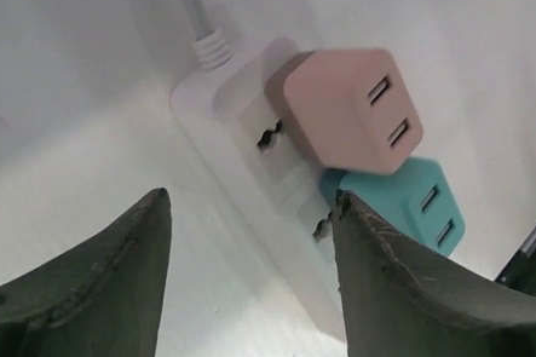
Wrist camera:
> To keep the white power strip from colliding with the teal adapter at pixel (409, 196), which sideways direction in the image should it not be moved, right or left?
Right
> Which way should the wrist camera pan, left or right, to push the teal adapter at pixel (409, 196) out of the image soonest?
Left
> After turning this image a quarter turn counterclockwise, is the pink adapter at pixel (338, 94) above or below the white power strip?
Above
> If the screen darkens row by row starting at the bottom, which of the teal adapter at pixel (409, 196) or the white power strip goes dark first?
The teal adapter
